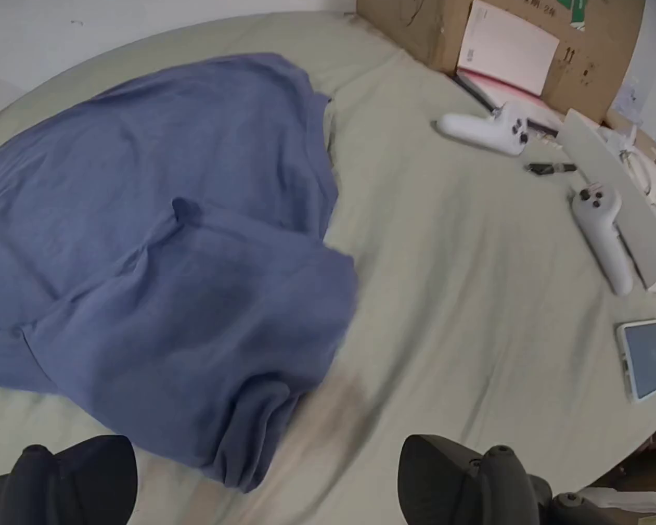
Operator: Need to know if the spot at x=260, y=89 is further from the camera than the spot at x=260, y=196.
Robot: Yep
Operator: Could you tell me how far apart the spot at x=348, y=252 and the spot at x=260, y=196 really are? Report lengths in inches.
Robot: About 3.4 inches
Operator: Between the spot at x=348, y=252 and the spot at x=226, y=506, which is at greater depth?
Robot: The spot at x=348, y=252
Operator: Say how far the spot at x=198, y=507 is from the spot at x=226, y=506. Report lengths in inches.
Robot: About 0.7 inches
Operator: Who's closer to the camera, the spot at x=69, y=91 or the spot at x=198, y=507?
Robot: The spot at x=198, y=507
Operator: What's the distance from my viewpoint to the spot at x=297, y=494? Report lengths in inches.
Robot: About 5.1 inches
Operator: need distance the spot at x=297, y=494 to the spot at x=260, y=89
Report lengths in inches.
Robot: About 16.6 inches
